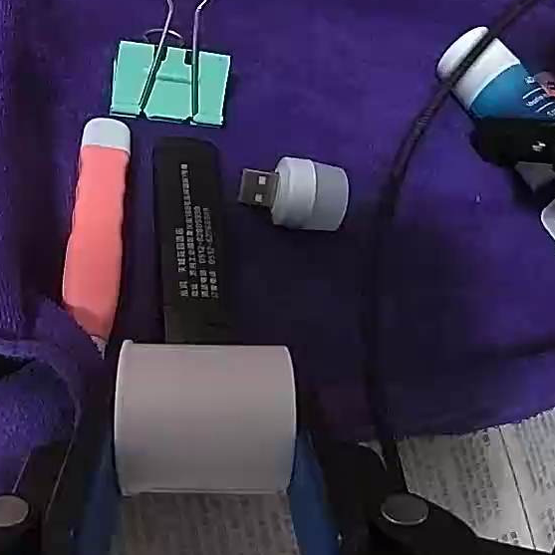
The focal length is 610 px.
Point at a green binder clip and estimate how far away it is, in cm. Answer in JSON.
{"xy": [174, 79], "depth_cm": 21.4}
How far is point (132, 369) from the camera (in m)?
0.10
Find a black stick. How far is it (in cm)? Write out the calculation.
Location: (196, 234)
Endpoints: (156, 243), (222, 238)
Apparent size = √((222 - 156)² + (243 - 238)²) = 66 px
True size ≈ 2.0 cm
Depth = focal length · true size / apparent size = 610 · 2.0 / 66 = 18.5 cm
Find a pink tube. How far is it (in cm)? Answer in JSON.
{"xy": [95, 224], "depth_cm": 17.7}
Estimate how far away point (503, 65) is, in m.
0.25
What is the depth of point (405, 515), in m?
0.08
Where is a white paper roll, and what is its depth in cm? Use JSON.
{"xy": [203, 419], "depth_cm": 9.9}
